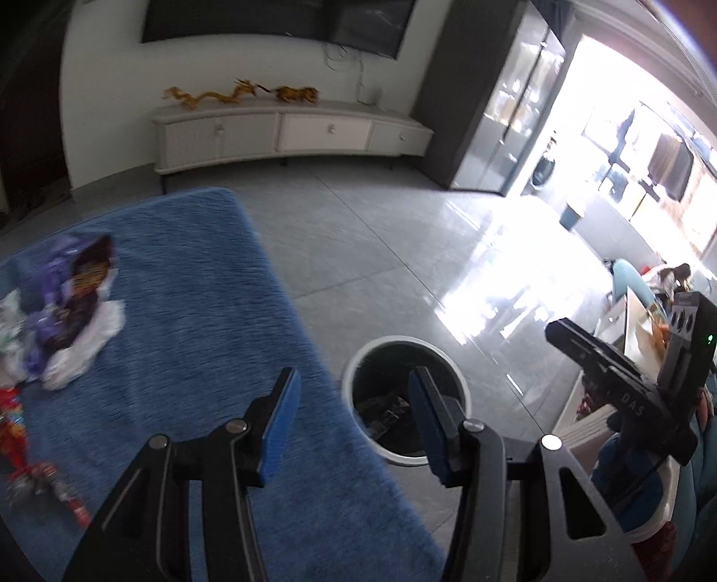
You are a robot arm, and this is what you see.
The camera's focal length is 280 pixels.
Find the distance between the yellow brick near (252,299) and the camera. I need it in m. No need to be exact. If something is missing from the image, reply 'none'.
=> none
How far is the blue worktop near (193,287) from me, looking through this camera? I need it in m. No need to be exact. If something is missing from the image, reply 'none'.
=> Depth: 0.23 m.
